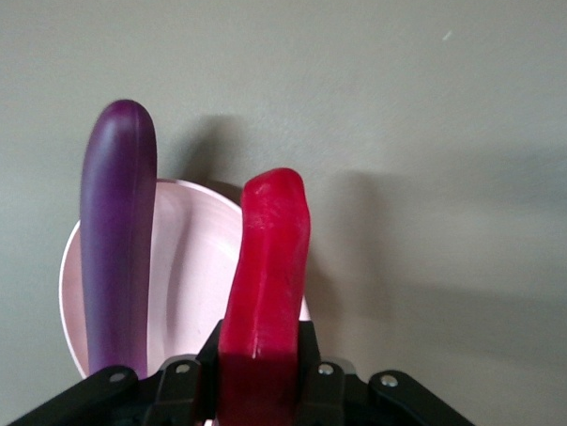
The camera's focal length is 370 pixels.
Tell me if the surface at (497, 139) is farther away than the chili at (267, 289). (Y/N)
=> Y.
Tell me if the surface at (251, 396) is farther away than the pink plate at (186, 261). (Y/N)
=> N.
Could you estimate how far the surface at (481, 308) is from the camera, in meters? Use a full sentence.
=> From the viewpoint of this photo, the surface at (481, 308) is 0.203 m away.
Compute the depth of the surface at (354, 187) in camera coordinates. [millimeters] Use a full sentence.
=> The surface at (354, 187) has a depth from the camera of 218 mm.
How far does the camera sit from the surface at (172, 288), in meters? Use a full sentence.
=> The surface at (172, 288) sits 0.260 m from the camera.
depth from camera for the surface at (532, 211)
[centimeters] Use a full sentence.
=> The distance from the camera to the surface at (532, 211) is 18.9 cm.
